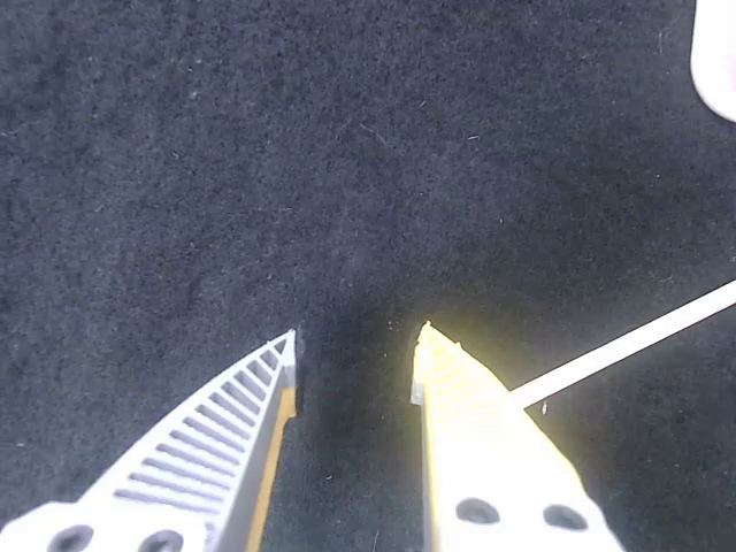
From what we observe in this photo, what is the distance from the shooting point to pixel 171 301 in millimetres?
146

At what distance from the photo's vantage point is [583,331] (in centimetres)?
15.7

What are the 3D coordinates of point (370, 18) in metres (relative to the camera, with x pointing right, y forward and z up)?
(0.005, 0.158, 0.075)

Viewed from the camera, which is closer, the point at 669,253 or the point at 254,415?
the point at 254,415

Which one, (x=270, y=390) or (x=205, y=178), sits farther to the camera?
(x=205, y=178)

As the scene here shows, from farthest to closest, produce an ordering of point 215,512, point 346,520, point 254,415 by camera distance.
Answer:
point 346,520
point 254,415
point 215,512

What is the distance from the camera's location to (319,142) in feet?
0.505

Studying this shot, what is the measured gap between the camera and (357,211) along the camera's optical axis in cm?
15.3

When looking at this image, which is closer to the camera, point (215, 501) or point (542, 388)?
point (215, 501)

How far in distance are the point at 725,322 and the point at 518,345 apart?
6.6 cm

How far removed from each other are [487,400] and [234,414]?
1.97 inches

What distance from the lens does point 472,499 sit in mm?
77

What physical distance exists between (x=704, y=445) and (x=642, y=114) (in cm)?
10.3

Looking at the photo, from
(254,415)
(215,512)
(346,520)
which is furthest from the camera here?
(346,520)

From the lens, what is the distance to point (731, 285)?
162mm

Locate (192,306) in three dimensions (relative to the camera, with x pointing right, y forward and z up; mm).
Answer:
(-46, 147, -10)

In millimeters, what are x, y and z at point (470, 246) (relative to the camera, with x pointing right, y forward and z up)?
(34, 155, 7)

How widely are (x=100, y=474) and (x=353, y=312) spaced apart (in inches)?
3.16

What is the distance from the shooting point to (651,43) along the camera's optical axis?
16.6 cm

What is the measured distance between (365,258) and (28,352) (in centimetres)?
9.5

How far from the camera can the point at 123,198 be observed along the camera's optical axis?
0.148 m

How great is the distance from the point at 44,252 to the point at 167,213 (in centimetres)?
3.5

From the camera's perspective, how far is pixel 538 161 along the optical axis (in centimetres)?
15.9
